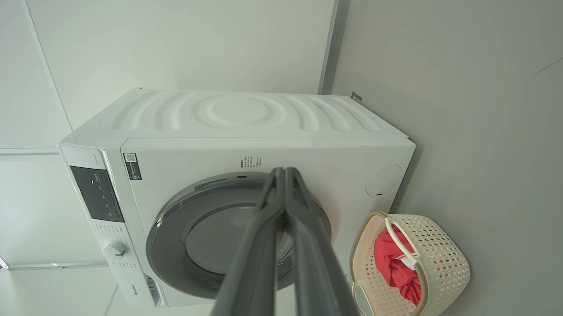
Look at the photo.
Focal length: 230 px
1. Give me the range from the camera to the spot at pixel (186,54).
About 30.8 inches
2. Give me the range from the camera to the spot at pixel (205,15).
About 28.8 inches
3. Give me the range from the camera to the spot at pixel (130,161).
About 14.3 inches
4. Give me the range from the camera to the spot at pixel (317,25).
About 31.9 inches
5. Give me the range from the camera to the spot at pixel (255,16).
About 29.9 inches
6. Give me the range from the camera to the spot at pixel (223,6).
About 28.7 inches
